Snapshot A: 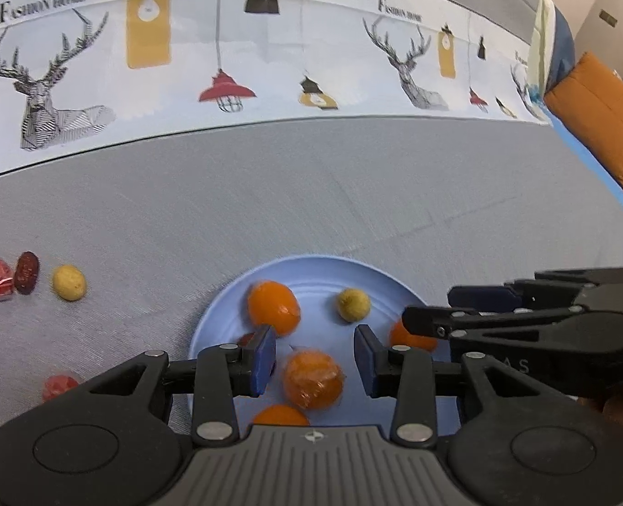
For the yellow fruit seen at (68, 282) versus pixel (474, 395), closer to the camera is pixel (474, 395).
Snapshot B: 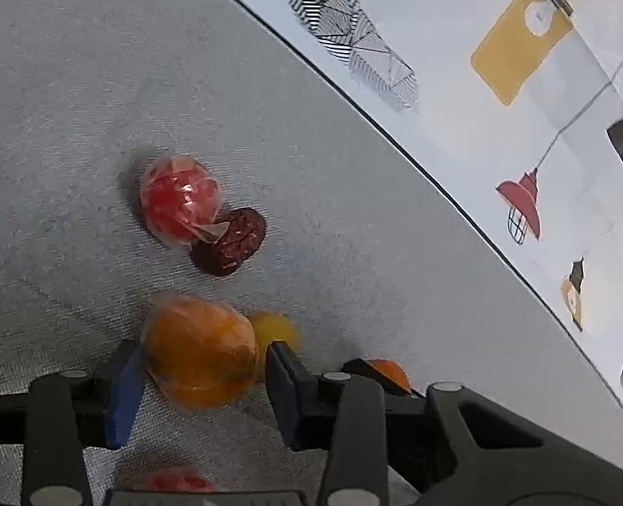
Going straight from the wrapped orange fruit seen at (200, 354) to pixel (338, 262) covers 5.0 inches.
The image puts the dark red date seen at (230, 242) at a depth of 7.8 inches.
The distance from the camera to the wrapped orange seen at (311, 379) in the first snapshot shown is 7.7 inches.
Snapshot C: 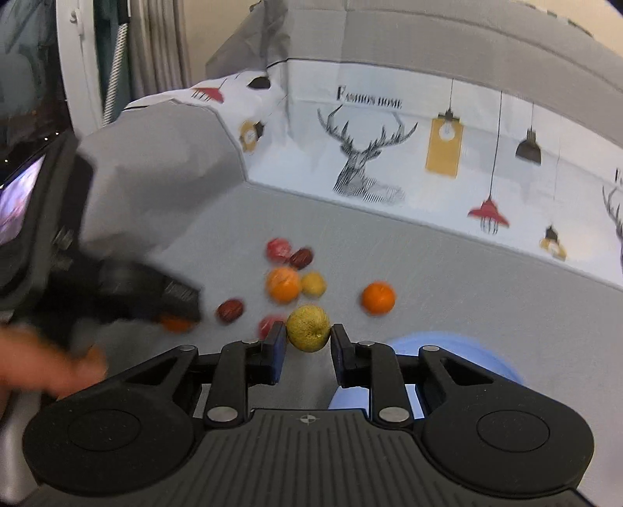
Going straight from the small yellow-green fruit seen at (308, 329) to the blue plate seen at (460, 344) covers 7.3 inches.
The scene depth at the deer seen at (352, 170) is 20.0 inches.
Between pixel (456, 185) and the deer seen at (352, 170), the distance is 7.5 inches.
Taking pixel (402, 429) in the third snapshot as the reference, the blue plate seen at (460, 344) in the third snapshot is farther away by 7.6 inches.
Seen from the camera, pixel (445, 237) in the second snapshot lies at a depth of 13.7 inches.
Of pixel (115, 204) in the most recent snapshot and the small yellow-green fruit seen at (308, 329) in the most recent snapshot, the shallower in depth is the small yellow-green fruit seen at (308, 329) in the most recent snapshot.
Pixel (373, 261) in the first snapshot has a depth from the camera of 12.5 inches.
